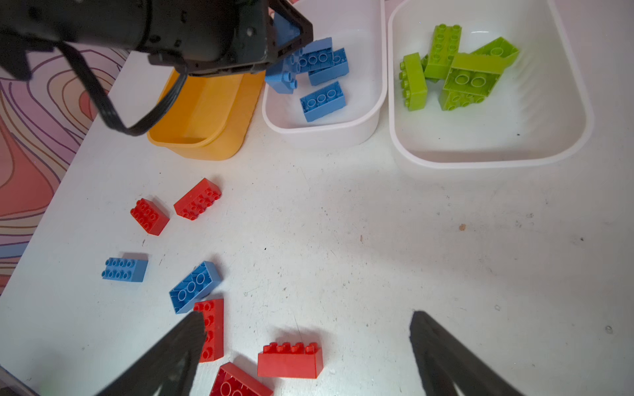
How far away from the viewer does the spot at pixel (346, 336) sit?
24.4 cm

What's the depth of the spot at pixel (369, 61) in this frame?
36.0 cm

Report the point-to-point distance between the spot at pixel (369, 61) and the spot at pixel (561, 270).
33.9 cm

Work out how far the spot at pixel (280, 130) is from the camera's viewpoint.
28.5 cm

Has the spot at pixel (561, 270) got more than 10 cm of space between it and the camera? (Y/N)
Y

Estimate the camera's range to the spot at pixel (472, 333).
21.4 cm

